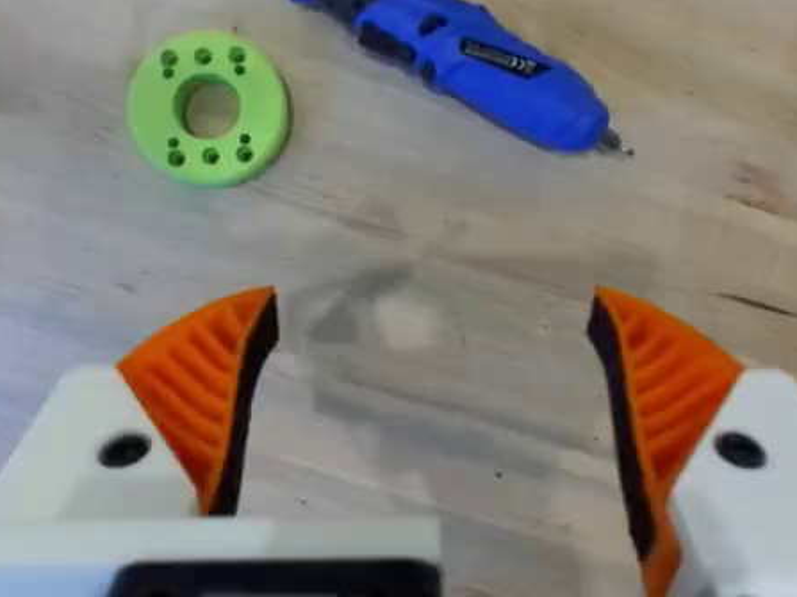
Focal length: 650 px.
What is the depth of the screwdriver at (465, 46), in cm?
37.3
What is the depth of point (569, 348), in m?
0.432
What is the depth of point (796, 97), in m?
0.450
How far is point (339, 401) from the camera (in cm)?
41.6
